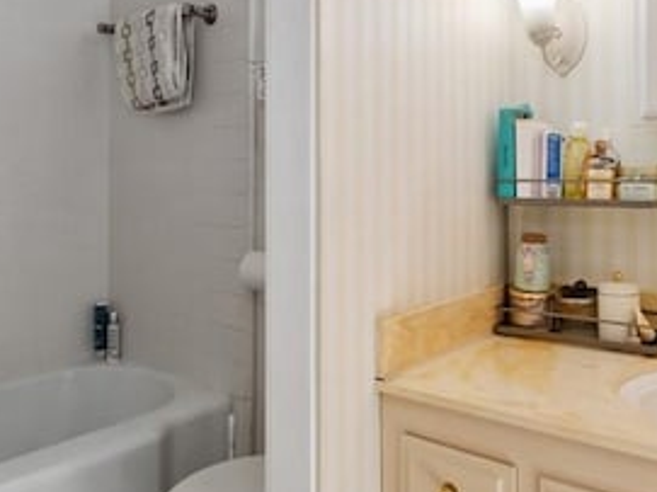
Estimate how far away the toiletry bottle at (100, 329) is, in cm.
267.8
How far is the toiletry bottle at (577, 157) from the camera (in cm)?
147.7
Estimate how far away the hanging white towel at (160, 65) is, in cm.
239.6
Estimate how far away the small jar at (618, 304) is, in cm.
139.6
